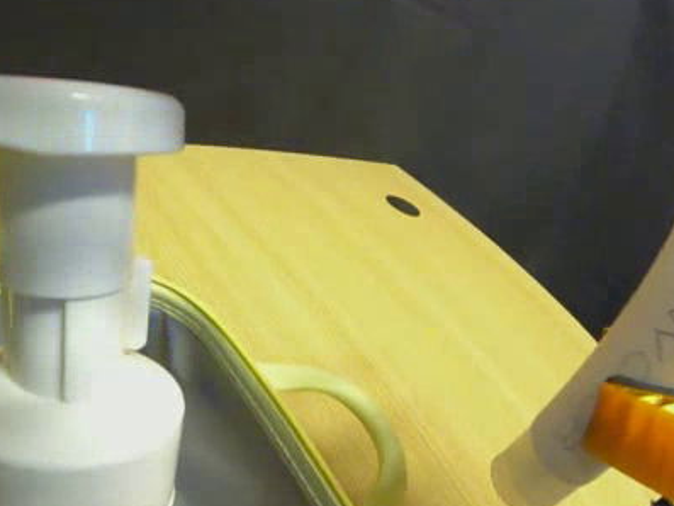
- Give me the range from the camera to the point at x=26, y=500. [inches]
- 2.6 in
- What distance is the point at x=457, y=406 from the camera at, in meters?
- 0.428 m
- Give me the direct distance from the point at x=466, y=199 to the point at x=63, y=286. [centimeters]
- 107.8 cm
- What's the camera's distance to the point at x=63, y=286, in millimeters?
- 69 mm
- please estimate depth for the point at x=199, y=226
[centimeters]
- 49.4 cm
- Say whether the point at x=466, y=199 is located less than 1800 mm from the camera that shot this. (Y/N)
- Y
